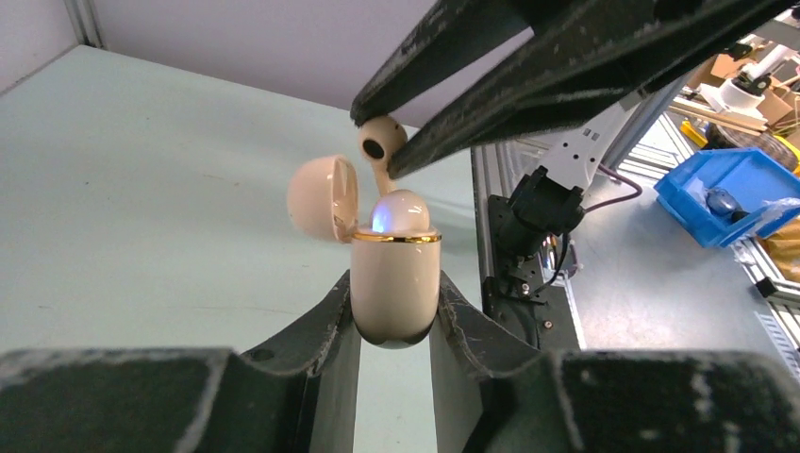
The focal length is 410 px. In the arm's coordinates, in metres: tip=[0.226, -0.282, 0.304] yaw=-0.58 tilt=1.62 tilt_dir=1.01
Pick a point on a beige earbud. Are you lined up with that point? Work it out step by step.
Beige earbud: at (381, 132)
Spot straight below the gripper: below the image
Gap right in the image ≈ -0.017 m
Gap up in the image ≈ 0.014 m
Image right, in the arm's axes = (cos(yaw), sin(yaw)) = (cos(-0.58), sin(-0.58)) = (0.836, -0.548)
Image up, in the arm's axes = (-sin(yaw), cos(yaw)) = (0.548, 0.836)
Move = gap right * image right + gap up * image up = -0.017 * (0.836, -0.548) + 0.014 * (0.548, 0.836) = (-0.007, 0.021) m
New position = tip + move = (0.226, -0.282) + (-0.007, 0.021) = (0.219, -0.261) m
Length of the move = sqrt((-0.007)^2 + 0.021^2) = 0.022 m
Lined up (within 0.02 m)? 0.022 >= 0.02, so no
